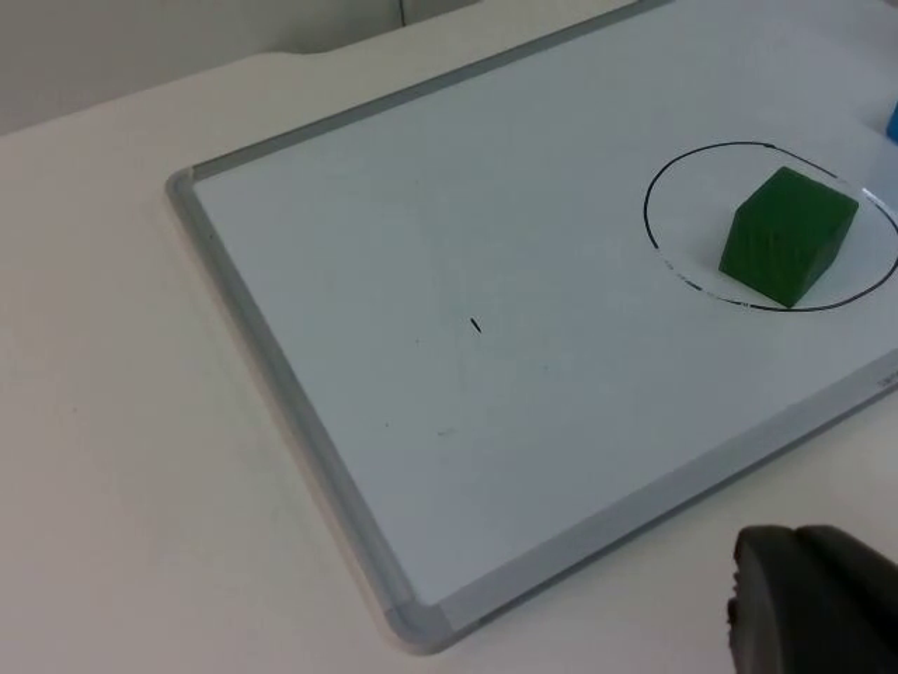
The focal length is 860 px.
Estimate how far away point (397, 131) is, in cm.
62.8
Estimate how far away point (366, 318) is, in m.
0.51
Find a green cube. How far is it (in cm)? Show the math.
Pixel: (785, 236)
Opposite edges: (758, 291), (813, 180)
Size in the image = sqrt((813 - 758)^2 + (291 - 180)^2) = 124 px
True size: about 6.8 cm
Depth = focal length * true size / size in the image = 860 * 6.8 / 124 = 47.2 cm
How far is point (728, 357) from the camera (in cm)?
47.9
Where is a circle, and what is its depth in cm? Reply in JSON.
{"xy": [647, 214], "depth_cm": 55.6}
